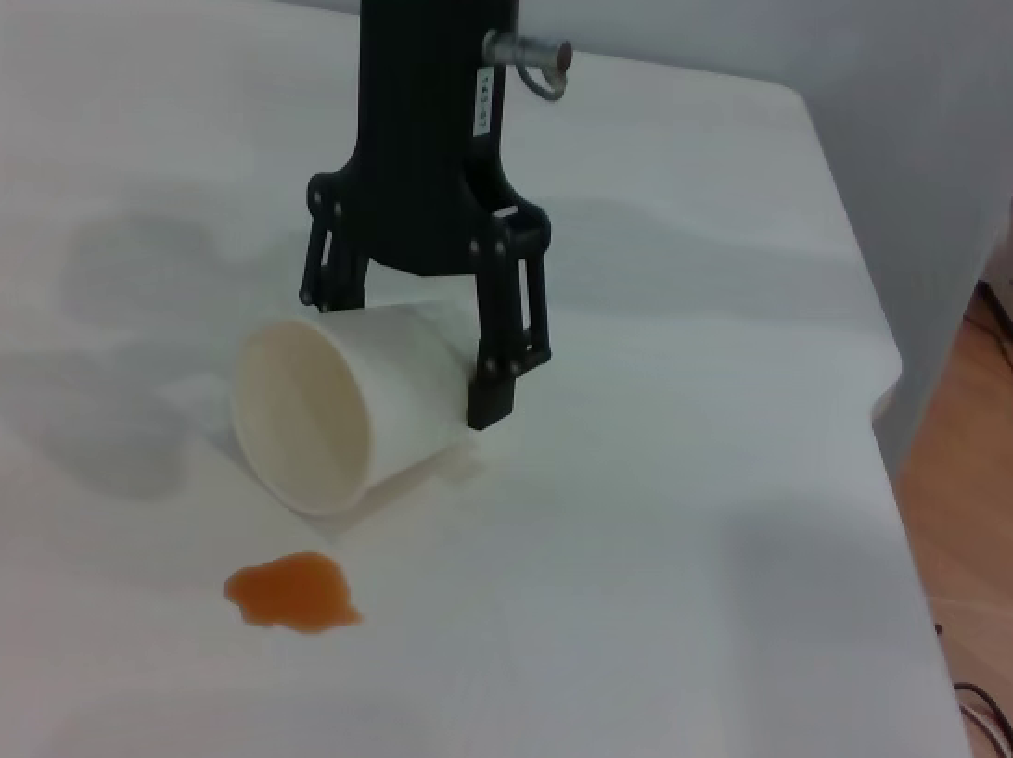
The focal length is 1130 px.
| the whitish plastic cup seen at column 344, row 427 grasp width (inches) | 3.3 |
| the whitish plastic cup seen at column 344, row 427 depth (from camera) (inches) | 15.0 |
